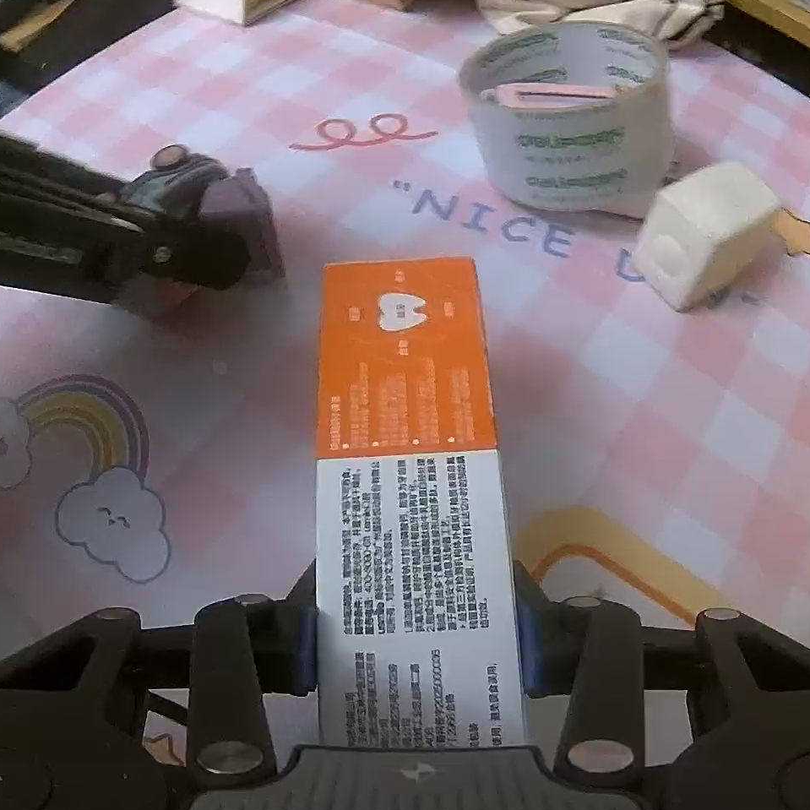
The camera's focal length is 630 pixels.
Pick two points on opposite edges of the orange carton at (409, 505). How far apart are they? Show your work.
Real span ≈ 3.5 cm
Opposite edges: (318, 511), (502, 499)
Apparent span = √((502 - 318)² + (511 - 499)²) = 184 px
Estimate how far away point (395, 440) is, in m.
0.12
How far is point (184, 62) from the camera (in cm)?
30.1
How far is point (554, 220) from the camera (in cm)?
24.5
